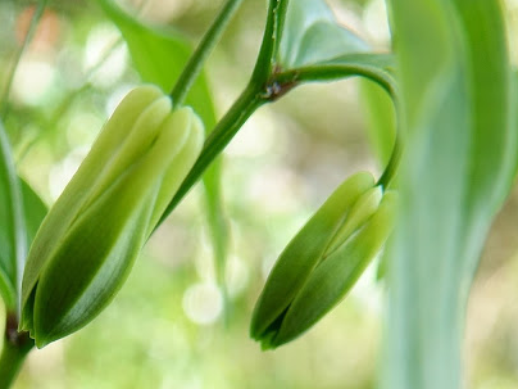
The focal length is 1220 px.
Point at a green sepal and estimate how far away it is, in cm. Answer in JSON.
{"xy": [304, 254], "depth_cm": 12.7}
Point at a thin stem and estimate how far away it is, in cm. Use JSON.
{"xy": [0, 145], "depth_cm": 12.5}
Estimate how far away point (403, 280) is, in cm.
7.5
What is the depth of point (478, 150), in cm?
8.0
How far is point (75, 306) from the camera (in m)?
0.12
